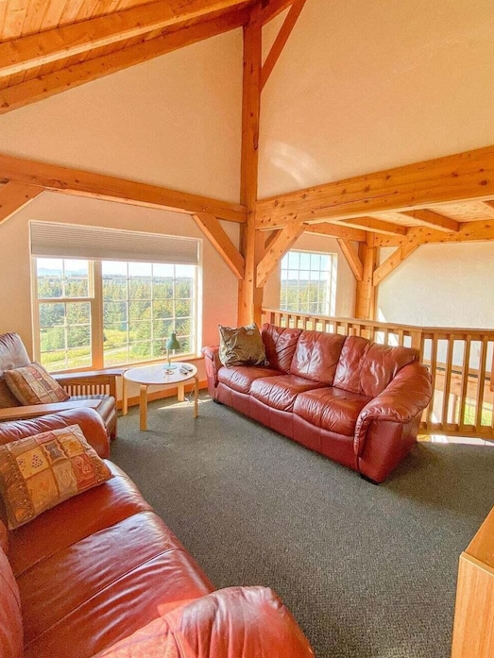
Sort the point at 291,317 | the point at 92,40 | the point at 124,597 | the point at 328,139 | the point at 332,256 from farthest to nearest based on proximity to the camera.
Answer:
1. the point at 332,256
2. the point at 291,317
3. the point at 328,139
4. the point at 92,40
5. the point at 124,597

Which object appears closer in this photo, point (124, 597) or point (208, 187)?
point (124, 597)

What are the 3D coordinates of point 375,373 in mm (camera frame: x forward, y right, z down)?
(3012, 1165, 386)

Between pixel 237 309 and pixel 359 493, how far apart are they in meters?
2.89

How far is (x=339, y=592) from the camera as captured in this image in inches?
66.5

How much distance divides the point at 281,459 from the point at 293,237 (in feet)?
8.82

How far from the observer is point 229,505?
2.27m

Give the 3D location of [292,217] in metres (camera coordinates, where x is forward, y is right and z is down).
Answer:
(3.95, 0.56, -1.40)

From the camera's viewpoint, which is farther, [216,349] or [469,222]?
[469,222]

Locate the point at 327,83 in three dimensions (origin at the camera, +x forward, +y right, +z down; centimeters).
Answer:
(341, 89, -273)

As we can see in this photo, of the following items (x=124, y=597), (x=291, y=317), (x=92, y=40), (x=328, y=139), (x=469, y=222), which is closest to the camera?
(x=124, y=597)

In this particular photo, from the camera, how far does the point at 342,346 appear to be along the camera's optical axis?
11.1 feet

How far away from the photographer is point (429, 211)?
15.8ft

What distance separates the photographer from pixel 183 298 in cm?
423

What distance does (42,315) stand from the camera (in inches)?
126

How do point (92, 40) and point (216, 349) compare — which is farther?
point (216, 349)

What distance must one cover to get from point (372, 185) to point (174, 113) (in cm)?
244

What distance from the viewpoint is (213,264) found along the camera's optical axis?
14.2 ft

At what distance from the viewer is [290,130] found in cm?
386

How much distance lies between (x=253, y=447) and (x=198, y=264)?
236 cm

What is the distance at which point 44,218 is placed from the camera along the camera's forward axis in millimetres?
2998

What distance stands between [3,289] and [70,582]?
2.61 meters

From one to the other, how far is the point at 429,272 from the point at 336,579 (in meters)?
5.75
